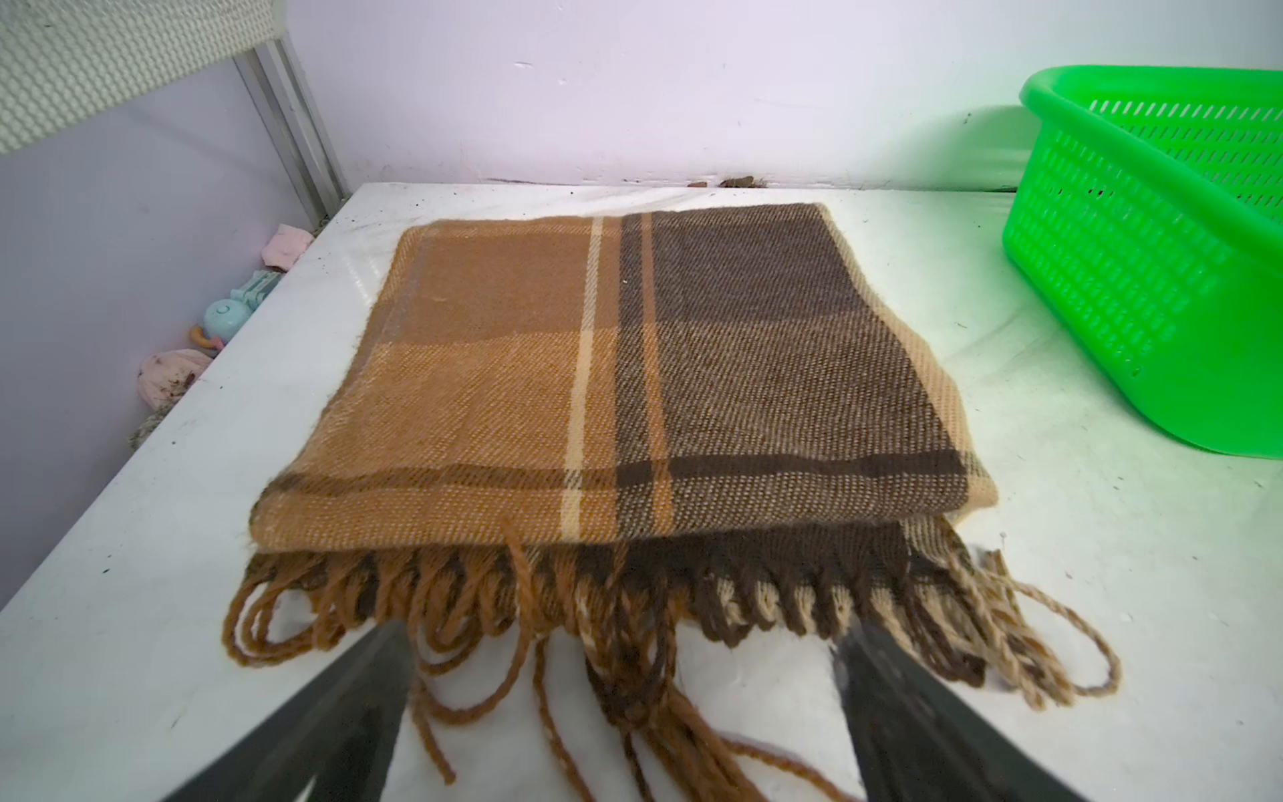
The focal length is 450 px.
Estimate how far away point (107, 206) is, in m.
0.240
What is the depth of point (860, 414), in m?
0.175
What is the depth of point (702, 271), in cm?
25.0
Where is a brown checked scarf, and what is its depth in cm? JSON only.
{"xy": [639, 430], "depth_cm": 17.5}
